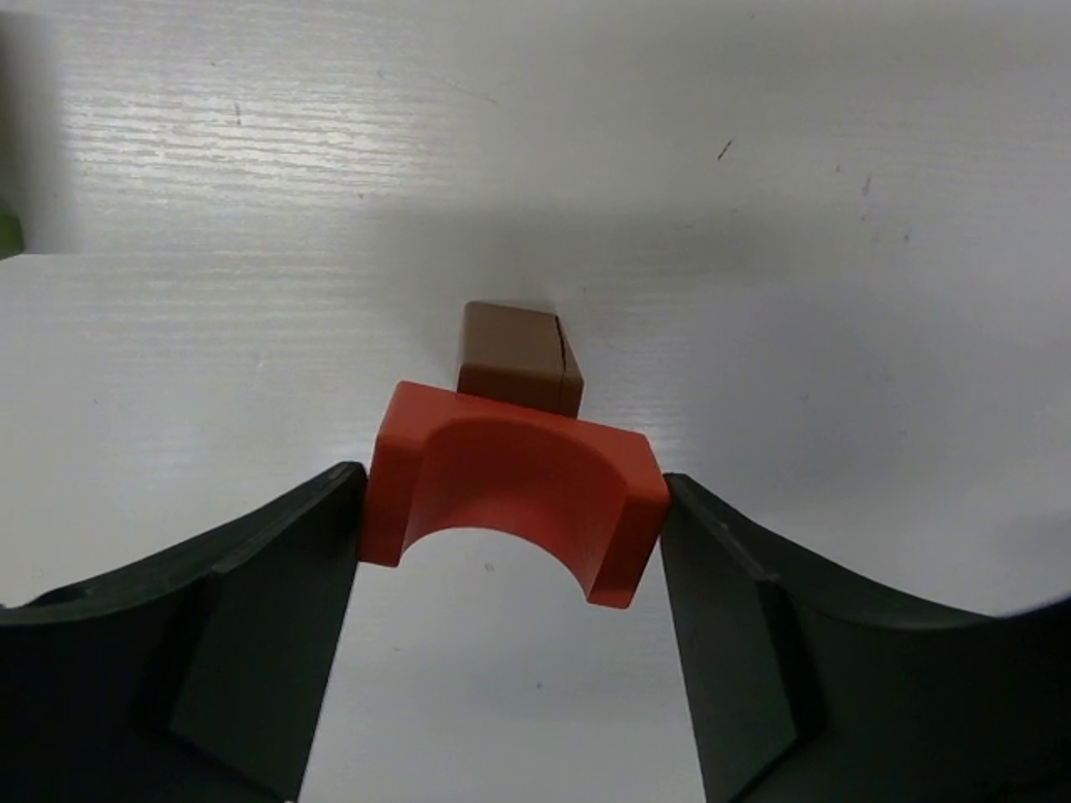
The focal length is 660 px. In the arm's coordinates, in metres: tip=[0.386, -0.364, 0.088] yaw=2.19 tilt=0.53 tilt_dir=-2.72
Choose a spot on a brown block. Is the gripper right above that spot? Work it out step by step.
Brown block: at (519, 360)
Going straight down, the gripper lands at: (508, 480)
Gap right in the picture ≈ 0.004 m
Gap up in the picture ≈ 0.023 m
Picture right, in the arm's axes = (cos(yaw), sin(yaw)) = (cos(2.19), sin(2.19)) = (-0.580, 0.814)
Picture up, in the arm's axes = (-sin(yaw), cos(yaw)) = (-0.814, -0.580)
Move = gap right × picture right + gap up × picture up = 0.004 × (-0.580, 0.814) + 0.023 × (-0.814, -0.580) = (-0.021, -0.010) m
New position = tip + move = (0.386, -0.364) + (-0.021, -0.010) = (0.365, -0.374) m
Length of the move = √((-0.021)² + (-0.010)²) = 0.023 m
Lined up (within 0.02 m)? 0.023 ≥ 0.02, so no
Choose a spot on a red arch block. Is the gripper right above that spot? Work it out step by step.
Red arch block: at (574, 485)
Going straight down, the gripper lands at: (508, 480)
Gap right in the picture ≈ 0.013 m
Gap up in the picture ≈ 0.003 m
Picture right, in the arm's axes = (cos(yaw), sin(yaw)) = (cos(2.19), sin(2.19)) = (-0.580, 0.814)
Picture up, in the arm's axes = (-sin(yaw), cos(yaw)) = (-0.814, -0.580)
Move = gap right × picture right + gap up × picture up = 0.013 × (-0.580, 0.814) + 0.003 × (-0.814, -0.580) = (-0.010, 0.009) m
New position = tip + move = (0.386, -0.364) + (-0.010, 0.009) = (0.376, -0.355) m
Length of the move = √((-0.010)² + 0.009²) = 0.013 m
Lined up (within 0.02 m)? 0.013 < 0.02, so yes
